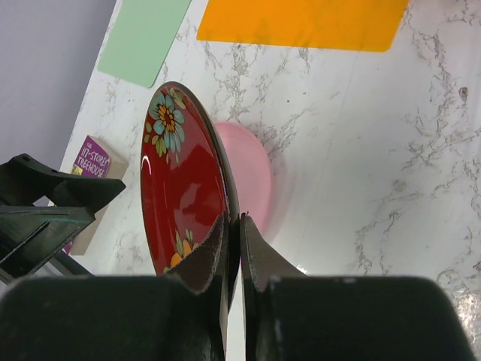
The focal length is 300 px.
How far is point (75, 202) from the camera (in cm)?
32.4
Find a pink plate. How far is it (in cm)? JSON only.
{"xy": [248, 157], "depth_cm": 39.5}
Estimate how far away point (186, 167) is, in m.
0.190
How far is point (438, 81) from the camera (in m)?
0.294
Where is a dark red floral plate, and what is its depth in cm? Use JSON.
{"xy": [188, 188], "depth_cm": 19.3}
